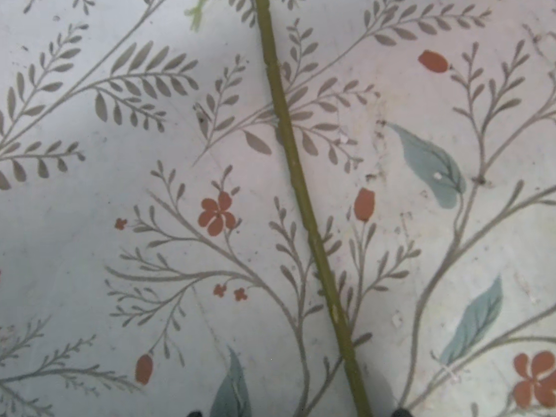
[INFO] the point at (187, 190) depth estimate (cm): 11.5
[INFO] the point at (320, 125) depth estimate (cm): 11.3
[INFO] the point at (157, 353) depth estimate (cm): 10.5
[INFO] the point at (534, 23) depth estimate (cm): 11.0
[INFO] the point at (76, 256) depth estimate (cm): 11.5
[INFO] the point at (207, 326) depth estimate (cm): 10.5
